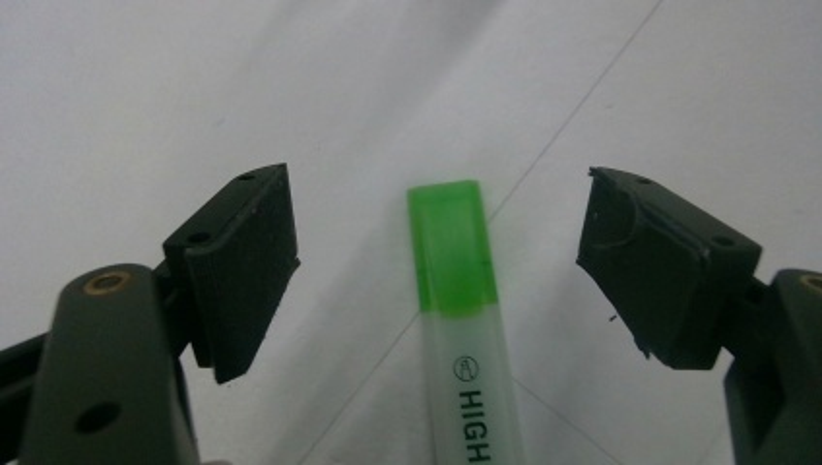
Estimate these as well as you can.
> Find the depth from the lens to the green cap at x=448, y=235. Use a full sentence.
Looking through the camera, the green cap at x=448, y=235 is about 12.8 cm away.
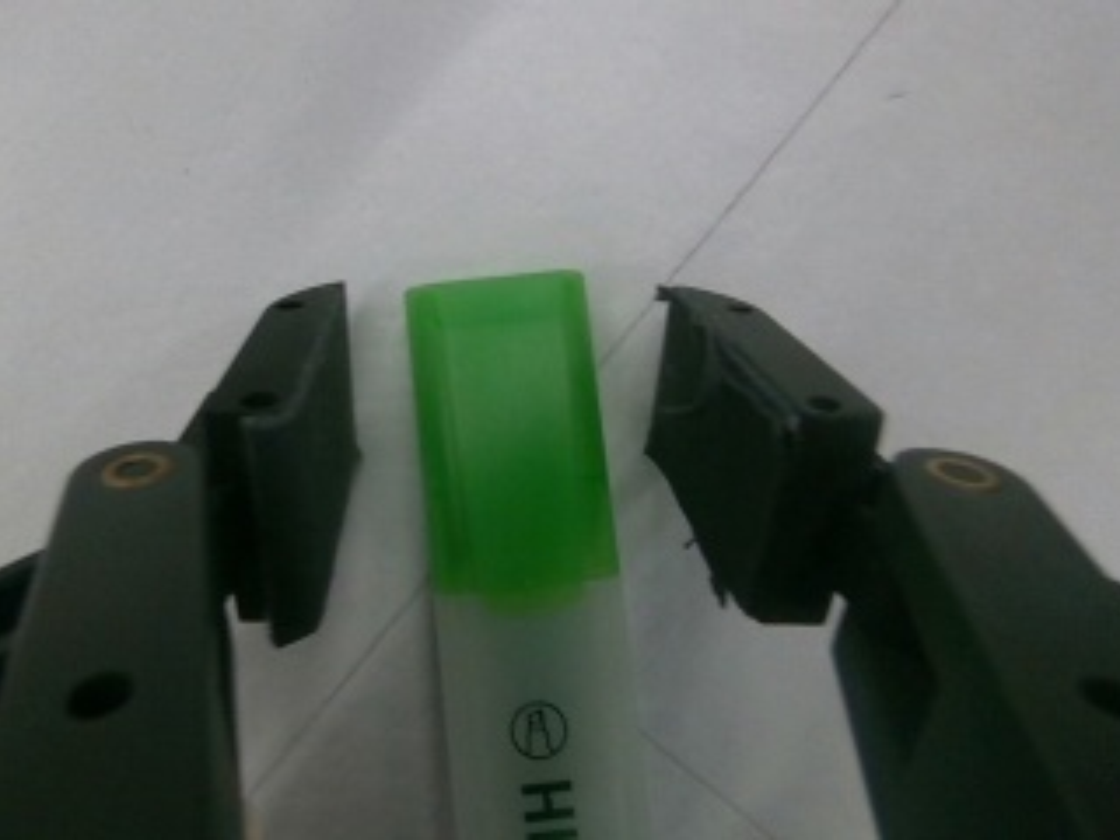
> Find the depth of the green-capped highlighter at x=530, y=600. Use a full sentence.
Looking through the camera, the green-capped highlighter at x=530, y=600 is about 9.3 cm away.
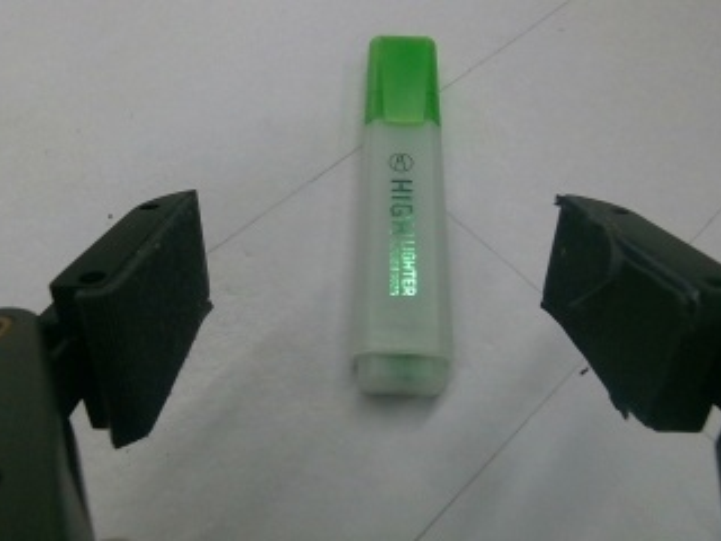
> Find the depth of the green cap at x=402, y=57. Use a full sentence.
Looking through the camera, the green cap at x=402, y=57 is about 16.3 cm away.
